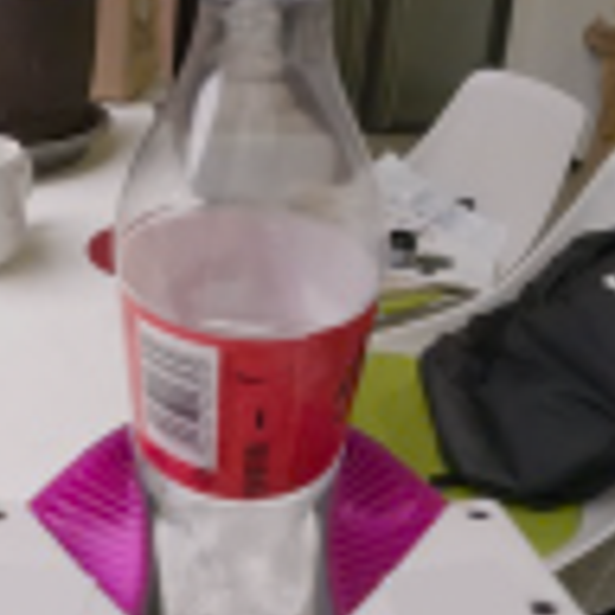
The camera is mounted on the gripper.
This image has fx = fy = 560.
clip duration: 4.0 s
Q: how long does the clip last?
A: 4.0 seconds
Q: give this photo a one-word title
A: bottle
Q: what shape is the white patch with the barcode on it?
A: a tall rectangle
Q: If you measured straight from the point at (400,406) to the black bag at (598,361) with a ruler, what would you get in cm? Just the number.
A: 27.5
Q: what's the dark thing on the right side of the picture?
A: it looks like a black bag or backpack.
Q: Depth estimate for the spot at pixel (458,246), please. I need it in cm. Just the number.
A: 111.4
Q: Please tell me whether the black bag at (598,361) or the point at (400,406) is farther from the camera.
A: point at (400,406)
